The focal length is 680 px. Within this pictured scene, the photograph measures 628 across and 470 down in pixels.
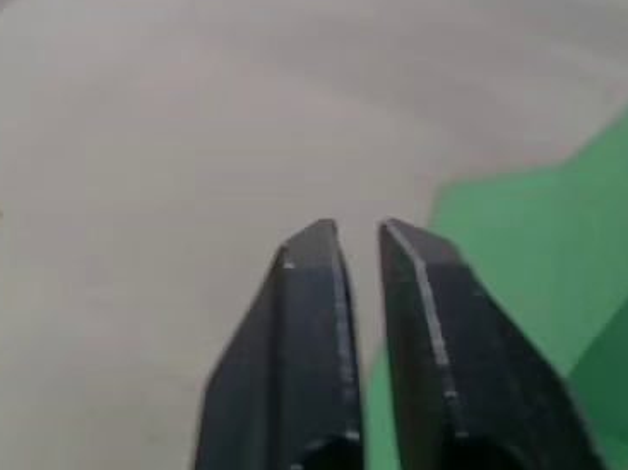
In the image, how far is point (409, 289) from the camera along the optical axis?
0.078 m

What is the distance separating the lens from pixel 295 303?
72 millimetres

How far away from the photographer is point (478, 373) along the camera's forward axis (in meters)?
0.066

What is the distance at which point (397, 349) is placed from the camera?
0.078 meters

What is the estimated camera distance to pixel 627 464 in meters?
0.172

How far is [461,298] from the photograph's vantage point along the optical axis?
7.4 centimetres

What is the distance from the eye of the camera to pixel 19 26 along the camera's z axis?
268mm

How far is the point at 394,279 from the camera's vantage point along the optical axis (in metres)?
0.084

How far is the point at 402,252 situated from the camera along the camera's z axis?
0.084 m
